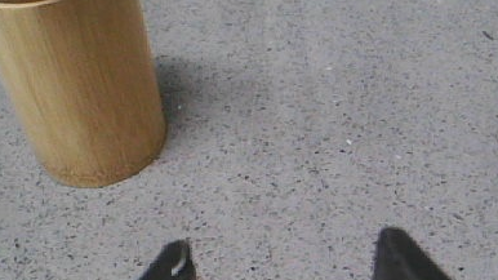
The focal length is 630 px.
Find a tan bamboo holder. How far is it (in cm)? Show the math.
Position in the image: (70, 56)
Opposite edges: (3, 83), (143, 21)
Apparent span = √((143 − 3)² + (83 − 21)²) = 153 px
Real span ≈ 7.7 cm
Depth = focal length × real span ÷ apparent span = 630 × 7.7 ÷ 153 = 31.7 cm
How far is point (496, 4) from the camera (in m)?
0.50
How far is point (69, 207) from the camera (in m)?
0.36
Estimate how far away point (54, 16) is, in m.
0.29
